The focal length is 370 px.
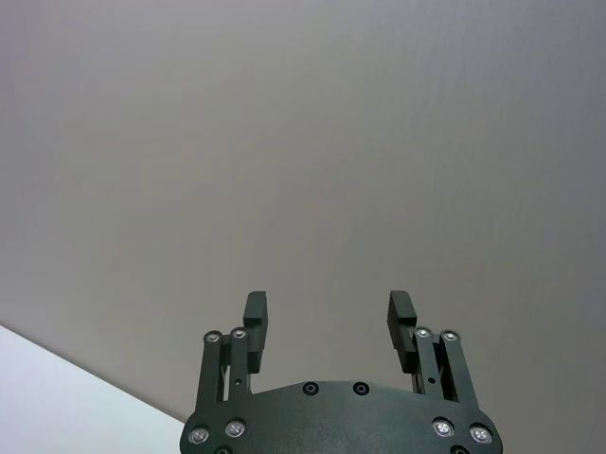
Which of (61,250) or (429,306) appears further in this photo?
(61,250)

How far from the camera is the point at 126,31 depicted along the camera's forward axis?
39.9 centimetres

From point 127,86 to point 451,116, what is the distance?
13.10 inches

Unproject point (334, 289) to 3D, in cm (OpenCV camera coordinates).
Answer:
(2.6, 5.5, 32.5)

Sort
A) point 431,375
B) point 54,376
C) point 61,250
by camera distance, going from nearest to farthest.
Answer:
point 431,375 → point 54,376 → point 61,250

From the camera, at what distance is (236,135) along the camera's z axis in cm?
35.5

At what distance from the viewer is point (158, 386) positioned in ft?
1.309

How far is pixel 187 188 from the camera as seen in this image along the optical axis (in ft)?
1.236

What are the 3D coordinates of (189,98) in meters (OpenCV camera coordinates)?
(-0.115, -0.129, 0.372)

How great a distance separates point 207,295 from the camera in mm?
372

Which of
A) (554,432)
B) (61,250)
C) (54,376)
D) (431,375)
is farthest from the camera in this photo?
(61,250)

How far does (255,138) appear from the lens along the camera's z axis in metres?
0.348

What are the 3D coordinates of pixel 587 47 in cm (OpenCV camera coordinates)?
(19.6, -12.5, 25.6)

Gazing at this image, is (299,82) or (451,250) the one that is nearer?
(451,250)

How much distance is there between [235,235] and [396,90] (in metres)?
0.194

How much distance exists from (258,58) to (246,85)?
27 mm

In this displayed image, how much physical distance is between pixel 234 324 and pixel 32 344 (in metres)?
0.289

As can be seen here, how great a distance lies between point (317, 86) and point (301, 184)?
3.42 inches

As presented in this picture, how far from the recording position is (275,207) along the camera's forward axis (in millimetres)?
343

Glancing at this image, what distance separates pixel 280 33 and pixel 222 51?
6.2 cm

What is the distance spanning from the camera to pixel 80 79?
0.425m

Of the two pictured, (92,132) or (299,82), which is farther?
(92,132)

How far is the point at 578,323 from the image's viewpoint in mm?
262
